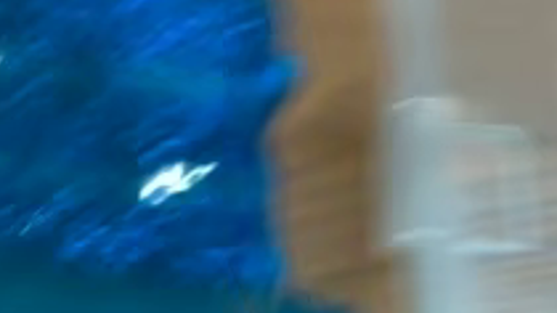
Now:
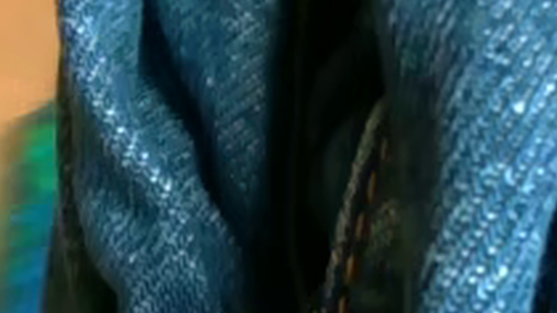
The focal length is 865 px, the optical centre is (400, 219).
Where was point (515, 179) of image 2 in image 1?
out of view
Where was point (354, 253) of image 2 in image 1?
moved
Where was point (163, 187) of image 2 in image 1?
moved
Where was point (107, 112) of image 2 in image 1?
moved
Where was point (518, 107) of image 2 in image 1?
out of view
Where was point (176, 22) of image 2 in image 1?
moved
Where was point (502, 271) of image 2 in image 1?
out of view
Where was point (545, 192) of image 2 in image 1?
out of view
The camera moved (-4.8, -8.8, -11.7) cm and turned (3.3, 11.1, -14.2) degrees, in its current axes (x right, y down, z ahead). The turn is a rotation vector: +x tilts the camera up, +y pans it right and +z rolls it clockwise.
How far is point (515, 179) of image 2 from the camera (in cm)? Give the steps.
Same point in image 1: out of view, so can't triangulate
Estimated depth: about 6.5 cm
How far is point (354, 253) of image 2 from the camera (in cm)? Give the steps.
Same point in image 1: it moved, so can't triangulate
Estimated depth: about 7.6 cm
